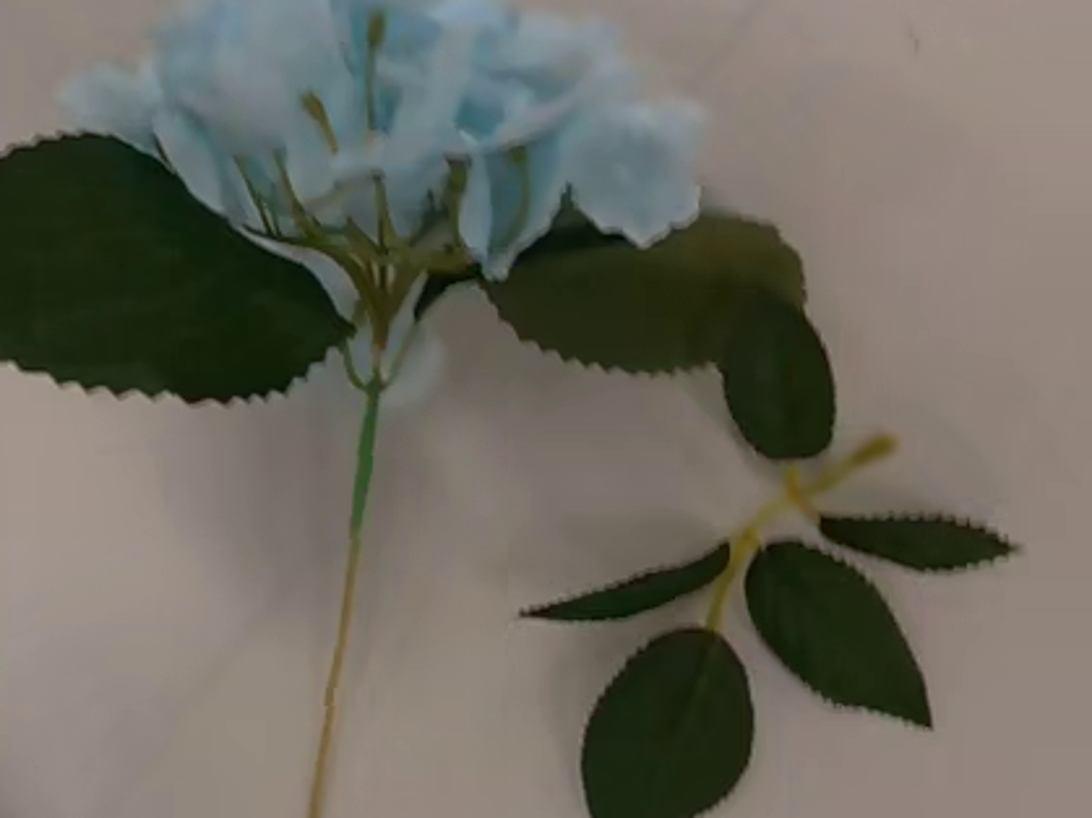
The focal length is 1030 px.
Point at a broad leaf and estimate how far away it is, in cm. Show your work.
Location: (830, 623)
Opposite edges: (759, 554), (928, 723)
Span in pixels = sqrt((928 - 759)^2 + (723 - 554)^2) = 239 px
True span: about 6.0 cm
Depth = focal length * true span / span in pixels = 1030 * 6.0 / 239 = 25.9 cm
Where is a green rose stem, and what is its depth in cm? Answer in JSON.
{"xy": [793, 496], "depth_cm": 27.4}
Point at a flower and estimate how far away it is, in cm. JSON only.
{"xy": [308, 97], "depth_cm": 24.4}
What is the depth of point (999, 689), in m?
0.26
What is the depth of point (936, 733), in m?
0.26
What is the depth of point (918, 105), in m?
0.26
